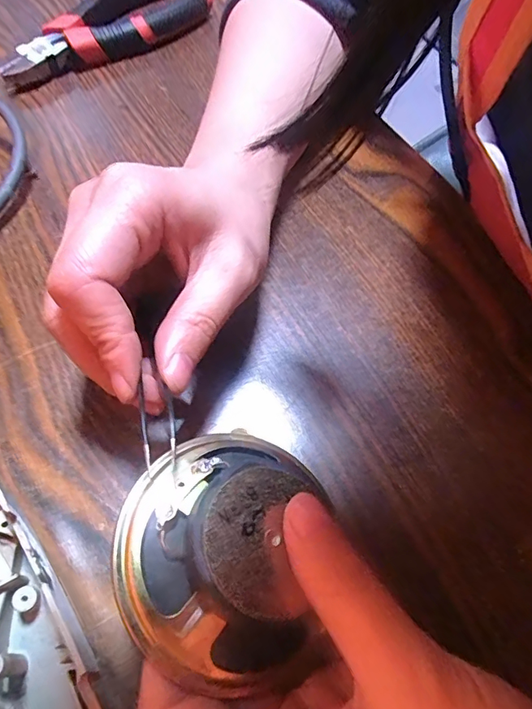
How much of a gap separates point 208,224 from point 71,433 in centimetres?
9.8

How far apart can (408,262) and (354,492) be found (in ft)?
0.419

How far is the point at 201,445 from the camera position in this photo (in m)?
0.151

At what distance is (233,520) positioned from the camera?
0.399 ft

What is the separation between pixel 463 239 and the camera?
26.0 cm

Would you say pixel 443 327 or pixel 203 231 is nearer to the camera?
pixel 203 231

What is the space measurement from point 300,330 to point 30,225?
0.492 ft

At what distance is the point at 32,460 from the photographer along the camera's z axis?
7.06 inches

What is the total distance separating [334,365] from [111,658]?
0.140m

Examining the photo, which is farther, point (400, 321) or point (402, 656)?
point (400, 321)

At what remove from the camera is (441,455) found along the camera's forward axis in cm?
19.3

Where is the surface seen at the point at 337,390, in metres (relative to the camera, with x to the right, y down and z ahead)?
(0.031, 0.016, 0.206)

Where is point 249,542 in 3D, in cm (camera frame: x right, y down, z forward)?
(-0.4, 5.0, 12.1)

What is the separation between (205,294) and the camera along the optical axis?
0.164m

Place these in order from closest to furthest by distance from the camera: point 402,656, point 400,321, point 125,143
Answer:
point 402,656 → point 400,321 → point 125,143

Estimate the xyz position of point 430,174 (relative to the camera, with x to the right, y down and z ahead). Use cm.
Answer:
(9.4, -10.2, 27.8)

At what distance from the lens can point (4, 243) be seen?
238 millimetres

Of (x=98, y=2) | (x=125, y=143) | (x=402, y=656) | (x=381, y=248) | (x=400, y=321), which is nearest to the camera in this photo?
(x=402, y=656)

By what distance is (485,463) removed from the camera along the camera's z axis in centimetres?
19.4

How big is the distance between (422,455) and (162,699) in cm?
12.9

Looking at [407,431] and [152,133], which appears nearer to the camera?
[407,431]

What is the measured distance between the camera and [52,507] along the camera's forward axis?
0.170 m

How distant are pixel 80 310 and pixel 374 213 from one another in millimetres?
185
